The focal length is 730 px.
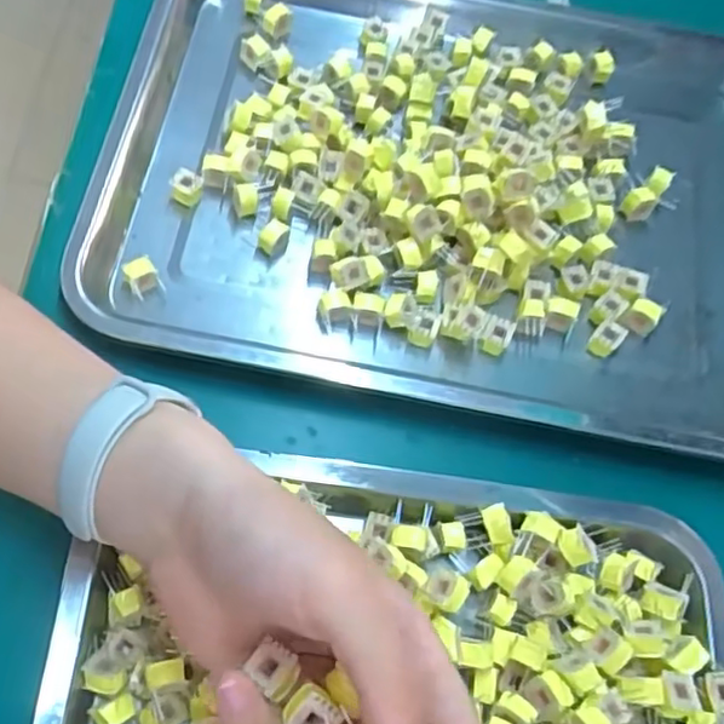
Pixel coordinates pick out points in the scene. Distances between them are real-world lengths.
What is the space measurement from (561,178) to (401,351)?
5.57 inches

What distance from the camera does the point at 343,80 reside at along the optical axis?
462 mm

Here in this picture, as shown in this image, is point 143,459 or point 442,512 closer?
point 143,459

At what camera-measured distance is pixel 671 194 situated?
469 millimetres

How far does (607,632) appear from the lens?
316 millimetres

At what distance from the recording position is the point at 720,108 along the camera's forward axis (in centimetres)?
52.0

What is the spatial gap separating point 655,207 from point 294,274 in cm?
21.1

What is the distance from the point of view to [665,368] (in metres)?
0.417

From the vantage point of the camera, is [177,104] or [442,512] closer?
[442,512]

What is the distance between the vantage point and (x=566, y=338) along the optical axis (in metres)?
0.415

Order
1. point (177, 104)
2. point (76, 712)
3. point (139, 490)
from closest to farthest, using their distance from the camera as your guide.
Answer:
point (139, 490) → point (76, 712) → point (177, 104)

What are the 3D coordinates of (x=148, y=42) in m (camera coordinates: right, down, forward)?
(-0.129, -0.186, 0.448)

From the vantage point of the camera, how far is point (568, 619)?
325mm

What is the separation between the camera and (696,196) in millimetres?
479

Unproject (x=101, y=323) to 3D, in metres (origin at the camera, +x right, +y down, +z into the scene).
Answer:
(-0.131, -0.019, 0.357)

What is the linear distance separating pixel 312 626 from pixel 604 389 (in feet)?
0.829

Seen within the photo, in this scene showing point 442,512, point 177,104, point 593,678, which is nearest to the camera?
point 593,678

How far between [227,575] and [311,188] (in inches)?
10.33

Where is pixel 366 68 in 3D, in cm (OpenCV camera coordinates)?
(-0.1, -17.2, 47.2)

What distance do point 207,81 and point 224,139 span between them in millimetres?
63

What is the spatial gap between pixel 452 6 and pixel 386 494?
12.76 inches

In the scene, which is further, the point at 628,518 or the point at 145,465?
the point at 628,518

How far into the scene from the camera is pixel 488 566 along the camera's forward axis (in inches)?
12.98
